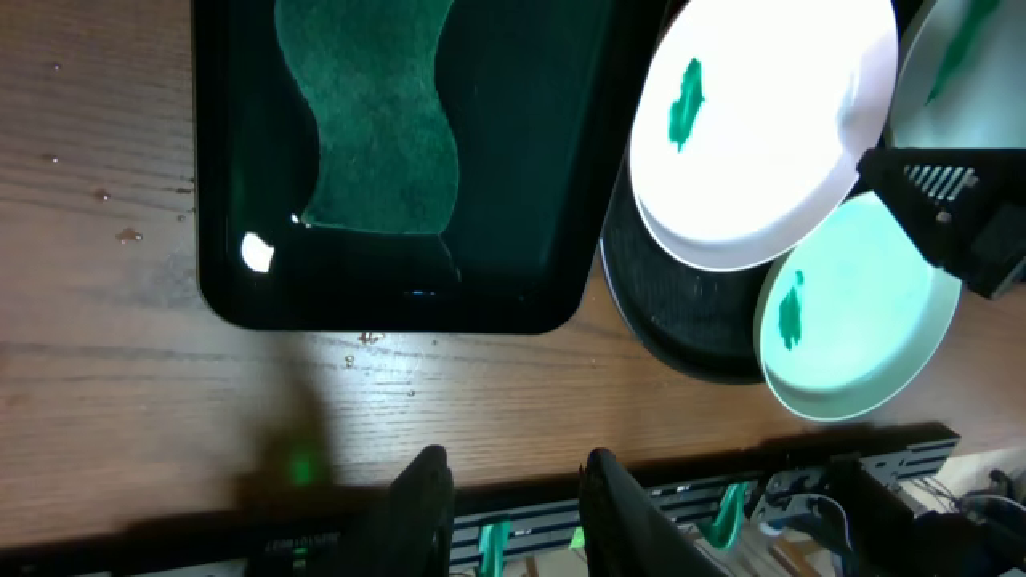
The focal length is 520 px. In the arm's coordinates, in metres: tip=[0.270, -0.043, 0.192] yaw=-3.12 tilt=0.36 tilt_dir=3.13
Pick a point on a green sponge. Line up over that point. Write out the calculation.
Green sponge: at (358, 45)
Spot straight below the gripper: (385, 203)
Offset right in the picture ≈ -0.004 m
Offset up in the picture ≈ 0.066 m
Picture right, in the arm's axes = (cos(yaw), sin(yaw)) = (cos(-3.12), sin(-3.12)) = (-1.000, -0.022)
Picture up, in the arm's axes = (-sin(yaw), cos(yaw)) = (0.022, -1.000)
Move = offset right × picture right + offset up × picture up = -0.004 × (-1.000, -0.022) + 0.066 × (0.022, -1.000) = (0.005, -0.066) m
Target = tip + move = (0.270, -0.043) + (0.005, -0.066) = (0.275, -0.109) m
Distance to move = √(0.005² + (-0.066)²) = 0.066 m
Lined up before the move (within 0.02 m)? 0.066 ≥ 0.02, so no
